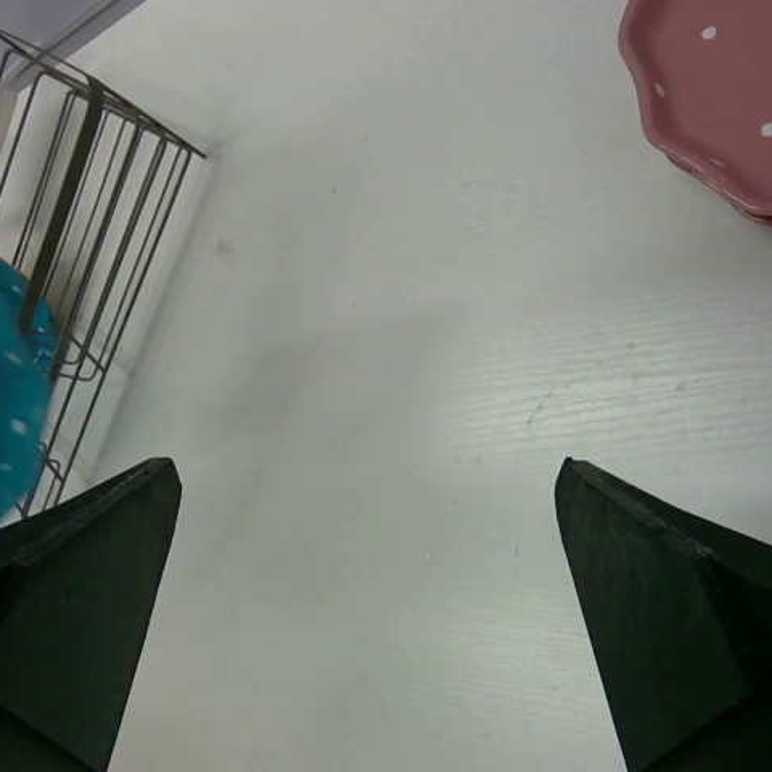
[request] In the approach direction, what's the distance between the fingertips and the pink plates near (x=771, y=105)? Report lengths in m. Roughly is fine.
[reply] 0.17 meters in the pointing direction.
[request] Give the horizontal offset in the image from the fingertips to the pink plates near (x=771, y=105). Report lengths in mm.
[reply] Roughly 164 millimeters right.
